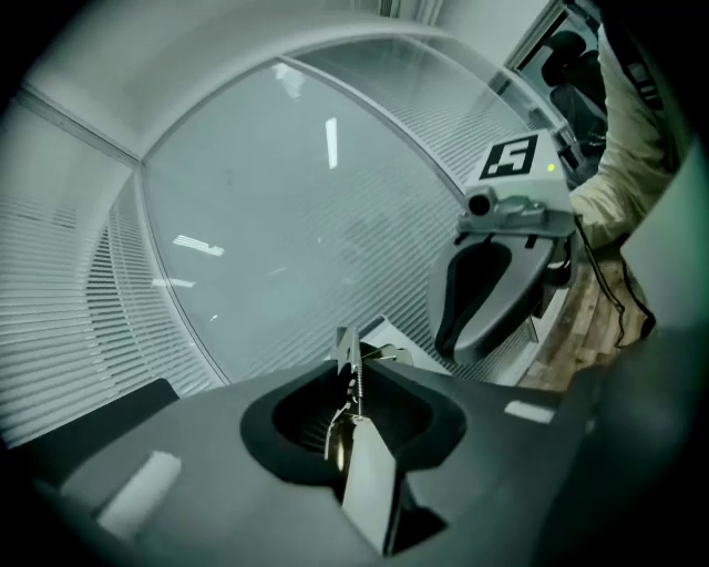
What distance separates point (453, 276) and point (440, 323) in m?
0.041

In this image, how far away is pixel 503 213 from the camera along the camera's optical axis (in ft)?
0.310

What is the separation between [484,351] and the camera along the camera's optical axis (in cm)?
7.5

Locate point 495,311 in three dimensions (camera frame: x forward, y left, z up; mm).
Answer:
(73, -75, -16)

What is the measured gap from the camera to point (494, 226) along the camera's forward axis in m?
0.107

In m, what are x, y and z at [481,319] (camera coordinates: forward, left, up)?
(0.077, -0.068, -0.020)

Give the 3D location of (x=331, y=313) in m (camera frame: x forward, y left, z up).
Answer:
(0.425, 0.061, -0.082)

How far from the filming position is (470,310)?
0.276ft

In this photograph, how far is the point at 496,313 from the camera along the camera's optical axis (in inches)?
2.85

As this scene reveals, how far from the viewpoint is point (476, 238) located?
0.122 meters

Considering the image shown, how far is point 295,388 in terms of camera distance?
0.061 m

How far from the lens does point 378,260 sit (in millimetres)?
424

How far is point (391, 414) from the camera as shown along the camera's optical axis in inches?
2.91

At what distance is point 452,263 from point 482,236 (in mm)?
37
